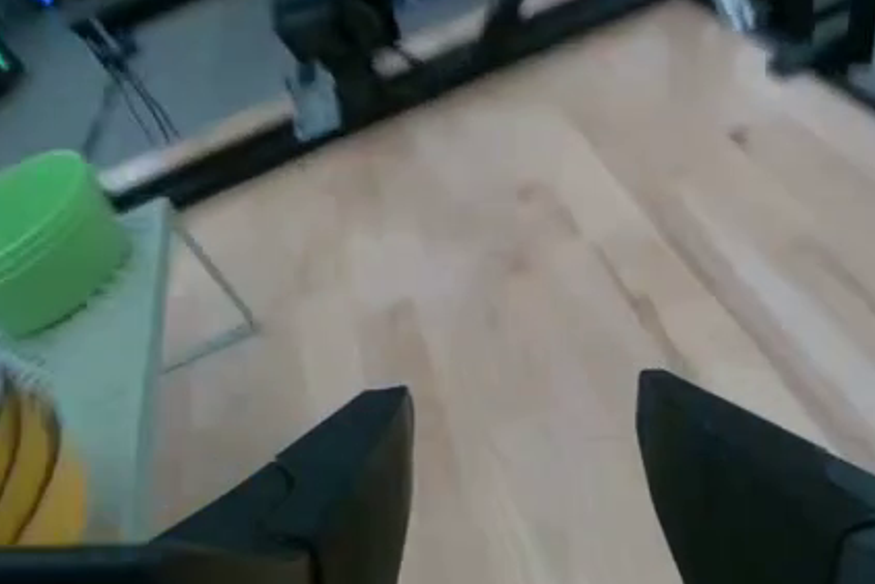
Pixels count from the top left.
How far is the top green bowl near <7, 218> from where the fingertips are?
0.443 meters

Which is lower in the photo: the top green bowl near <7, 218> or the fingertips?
the fingertips

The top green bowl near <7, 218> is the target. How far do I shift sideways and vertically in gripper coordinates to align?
0.302 meters left, then 0.055 meters down

